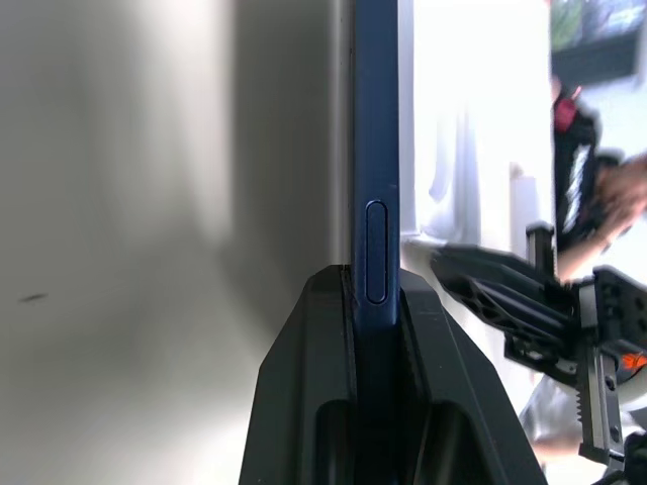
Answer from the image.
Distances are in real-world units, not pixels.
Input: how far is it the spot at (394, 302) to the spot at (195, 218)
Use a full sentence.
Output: distance from the spot at (394, 302) to the spot at (195, 218) is roughly 0.055 meters
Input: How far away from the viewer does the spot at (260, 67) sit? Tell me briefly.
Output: The depth of the spot at (260, 67) is 0.116 meters.
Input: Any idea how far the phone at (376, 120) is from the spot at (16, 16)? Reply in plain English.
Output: Straight-line distance, the phone at (376, 120) to the spot at (16, 16): 0.067 meters.
